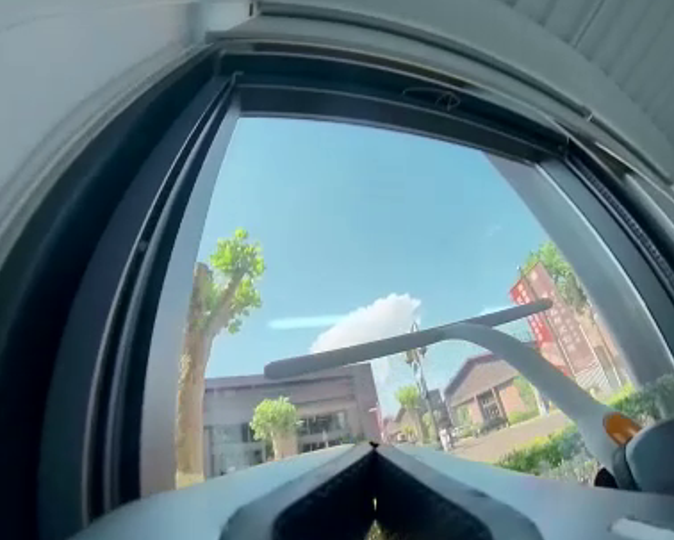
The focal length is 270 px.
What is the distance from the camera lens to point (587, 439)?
5.8 centimetres

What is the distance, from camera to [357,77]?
0.417 m

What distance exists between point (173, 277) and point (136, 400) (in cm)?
8.9

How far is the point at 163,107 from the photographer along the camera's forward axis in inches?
9.57

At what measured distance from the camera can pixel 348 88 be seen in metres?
0.419

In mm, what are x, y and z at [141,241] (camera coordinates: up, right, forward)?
(21, -126, 159)

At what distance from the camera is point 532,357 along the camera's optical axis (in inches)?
3.63

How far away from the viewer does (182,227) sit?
204 mm

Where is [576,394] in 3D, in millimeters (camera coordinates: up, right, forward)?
(-44, 89, 69)

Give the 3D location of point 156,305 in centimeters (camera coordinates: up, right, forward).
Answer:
(-1.9, -11.3, 15.3)

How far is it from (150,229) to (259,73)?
0.361 meters

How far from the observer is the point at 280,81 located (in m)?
0.400

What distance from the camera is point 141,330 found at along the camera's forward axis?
14.1cm

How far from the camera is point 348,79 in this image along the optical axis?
41.5 cm
